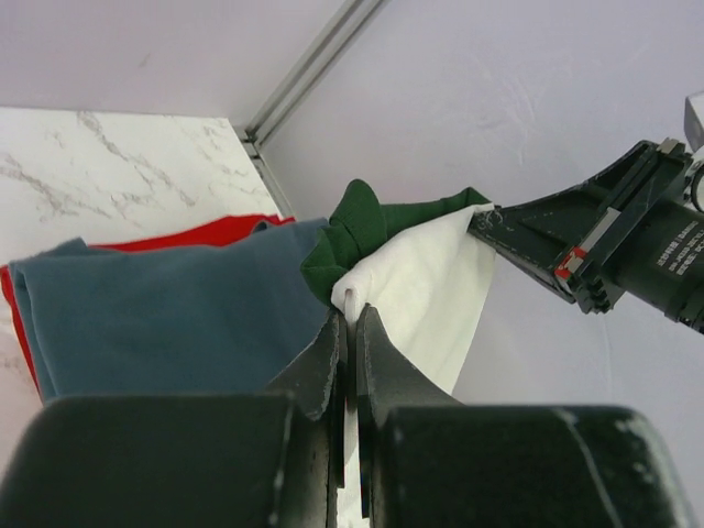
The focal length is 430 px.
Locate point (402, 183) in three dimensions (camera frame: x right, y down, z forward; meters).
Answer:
(0.057, -0.109, 0.567)

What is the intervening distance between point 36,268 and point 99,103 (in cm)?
29.3

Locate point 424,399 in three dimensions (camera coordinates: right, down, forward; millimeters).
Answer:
(11, 23, 75)

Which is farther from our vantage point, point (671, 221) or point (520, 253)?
point (520, 253)

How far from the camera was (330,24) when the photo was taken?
1.780 ft

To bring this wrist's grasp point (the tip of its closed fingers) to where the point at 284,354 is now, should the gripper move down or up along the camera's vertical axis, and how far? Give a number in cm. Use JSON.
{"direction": "down", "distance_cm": 5.1}

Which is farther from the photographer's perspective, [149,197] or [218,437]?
[149,197]

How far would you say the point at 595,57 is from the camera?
41.6 centimetres

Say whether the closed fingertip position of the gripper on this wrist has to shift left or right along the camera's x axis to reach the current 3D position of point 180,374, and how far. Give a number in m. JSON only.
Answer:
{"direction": "left", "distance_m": 0.115}

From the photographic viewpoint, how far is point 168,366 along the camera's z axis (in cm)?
28.0

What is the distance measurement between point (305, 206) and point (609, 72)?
0.43 m

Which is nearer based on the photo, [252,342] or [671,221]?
[671,221]

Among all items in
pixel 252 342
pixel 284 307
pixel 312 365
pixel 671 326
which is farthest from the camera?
pixel 671 326

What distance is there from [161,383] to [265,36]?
0.42 meters

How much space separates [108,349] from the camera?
0.863 feet

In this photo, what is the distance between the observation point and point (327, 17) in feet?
1.74

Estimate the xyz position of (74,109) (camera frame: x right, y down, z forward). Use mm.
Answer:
(-303, -167, 455)

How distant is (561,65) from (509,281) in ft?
0.78

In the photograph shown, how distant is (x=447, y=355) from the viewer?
231 millimetres

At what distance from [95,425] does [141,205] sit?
1.580 ft

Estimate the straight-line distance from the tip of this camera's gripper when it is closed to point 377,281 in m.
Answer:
0.02

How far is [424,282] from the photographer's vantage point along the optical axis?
192 mm

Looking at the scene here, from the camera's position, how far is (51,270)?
0.851ft

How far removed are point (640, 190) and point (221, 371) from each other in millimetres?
284

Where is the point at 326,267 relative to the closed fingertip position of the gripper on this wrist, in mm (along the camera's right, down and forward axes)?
(-10, -18, 8)

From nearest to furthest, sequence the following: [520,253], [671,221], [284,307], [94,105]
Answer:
[671,221]
[520,253]
[284,307]
[94,105]

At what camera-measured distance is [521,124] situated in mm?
468
